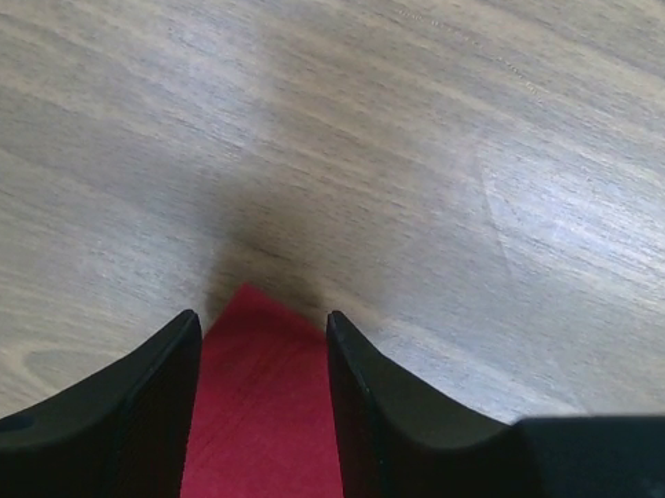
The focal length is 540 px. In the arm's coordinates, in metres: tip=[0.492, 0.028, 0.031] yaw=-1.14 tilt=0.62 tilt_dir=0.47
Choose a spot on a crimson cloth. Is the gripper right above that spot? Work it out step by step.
Crimson cloth: at (262, 497)
Where the gripper would land: (262, 311)
Gap right in the image ≈ -0.002 m
Gap up in the image ≈ -0.066 m
Image right, in the arm's axes = (cos(yaw), sin(yaw)) = (cos(-1.14), sin(-1.14)) = (0.418, -0.909)
Image up, in the arm's axes = (-sin(yaw), cos(yaw)) = (0.909, 0.418)
Move = gap right · image right + gap up · image up = -0.002 · (0.418, -0.909) + (-0.066) · (0.909, 0.418) = (-0.061, -0.026) m
Goal = tip + move = (0.492, 0.028) + (-0.061, -0.026) = (0.431, 0.002) m
Length of the move = √((-0.061)² + (-0.026)²) = 0.066 m
Lined up (within 0.02 m)? 0.066 ≥ 0.02, so no
